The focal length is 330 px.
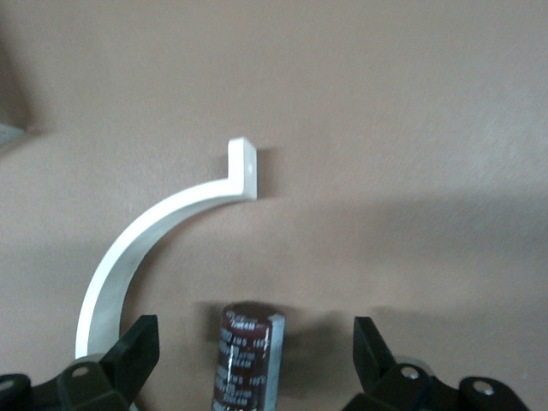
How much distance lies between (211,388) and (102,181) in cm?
12.6

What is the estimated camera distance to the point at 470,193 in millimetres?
155

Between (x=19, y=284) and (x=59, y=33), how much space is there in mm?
144

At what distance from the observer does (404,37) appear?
0.16 meters

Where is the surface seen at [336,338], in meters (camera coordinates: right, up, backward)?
(0.029, -0.064, -0.164)

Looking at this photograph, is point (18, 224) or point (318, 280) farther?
point (18, 224)

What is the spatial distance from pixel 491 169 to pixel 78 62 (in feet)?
0.73

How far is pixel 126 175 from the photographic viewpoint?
0.18m

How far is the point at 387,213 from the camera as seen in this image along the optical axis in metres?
0.16

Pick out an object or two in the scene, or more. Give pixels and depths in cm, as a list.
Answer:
- dark brown capacitor (248, 355): 14.1 cm

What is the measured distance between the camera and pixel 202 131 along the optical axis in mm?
173

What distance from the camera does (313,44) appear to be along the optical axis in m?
0.17

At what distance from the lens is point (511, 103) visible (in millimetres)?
152

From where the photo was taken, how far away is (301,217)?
6.53 inches

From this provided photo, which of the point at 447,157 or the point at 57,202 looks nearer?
the point at 447,157

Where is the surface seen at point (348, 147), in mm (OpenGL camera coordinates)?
(35, 30, -163)

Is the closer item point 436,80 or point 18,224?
point 436,80

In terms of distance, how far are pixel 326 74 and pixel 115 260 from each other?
0.14 m
